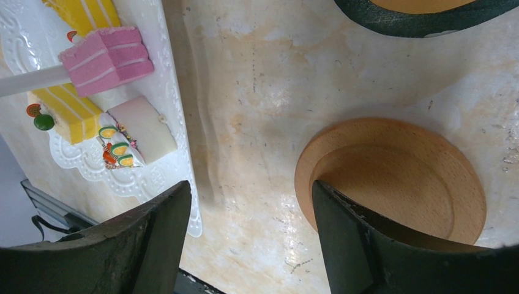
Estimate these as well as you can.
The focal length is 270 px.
jaw tip to the pink cake slice seen at (107, 61) distance: 118 millimetres
L/R of the round wooden coaster seen at (388, 162) w.r.t. gripper: right
depth at the round wooden coaster seen at (388, 162): 123 millimetres
